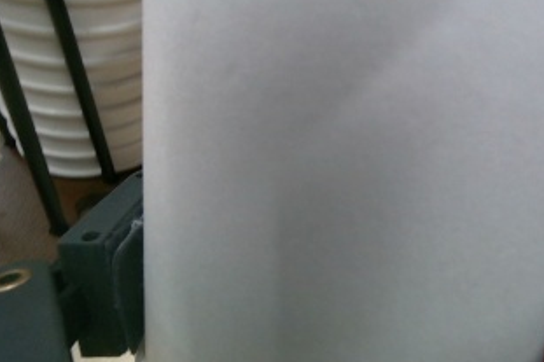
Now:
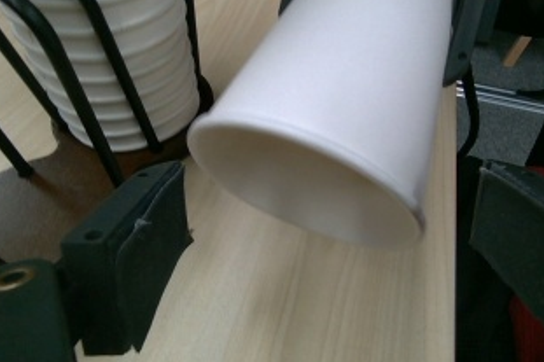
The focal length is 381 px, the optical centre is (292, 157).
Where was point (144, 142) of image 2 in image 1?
[97, 169]
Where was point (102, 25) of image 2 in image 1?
[65, 26]
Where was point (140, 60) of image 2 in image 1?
[105, 73]
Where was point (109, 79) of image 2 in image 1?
[66, 90]
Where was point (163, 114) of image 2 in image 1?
[122, 137]
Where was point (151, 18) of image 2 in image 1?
[125, 30]
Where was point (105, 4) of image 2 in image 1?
[73, 3]
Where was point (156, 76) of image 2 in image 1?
[120, 92]
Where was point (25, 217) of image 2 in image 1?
out of view
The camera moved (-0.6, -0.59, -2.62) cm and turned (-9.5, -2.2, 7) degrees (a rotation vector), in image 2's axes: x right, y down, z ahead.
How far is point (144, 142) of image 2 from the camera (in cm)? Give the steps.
In image 1: (97, 169)
Lens distortion: small
With the camera's turn undone = (97, 169) rotated by (9.5, 2.2, -7) degrees = (114, 129)
Parallax in x = 114 − 144 = -30 px
Pixels from centre = 114 − 292 = -178 px
Depth = (focal length × move right − pixels from centre × move ahead) ÷ parallax = (381 × (-0.6) − (-178) × (-2.62)) ÷ (-30) = (-228.6 − 466.36) ÷ (-30) = -694.96 ÷ (-30) = 23.2 cm
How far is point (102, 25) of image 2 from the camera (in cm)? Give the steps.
In image 1: (65, 26)
Lens distortion: small
With the camera's turn undone = (65, 26) rotated by (9.5, 2.2, -7) degrees = (51, -15)
Parallax in x = 51 − 102 = -51 px
Pixels from centre = 51 − 292 = -241 px
Depth = (focal length × move right − pixels from centre × move ahead) ÷ parallax = (381 × (-0.6) − (-241) × (-2.62)) ÷ (-51) = (-228.6 − 631.42) ÷ (-51) = -860.02 ÷ (-51) = 16.9 cm
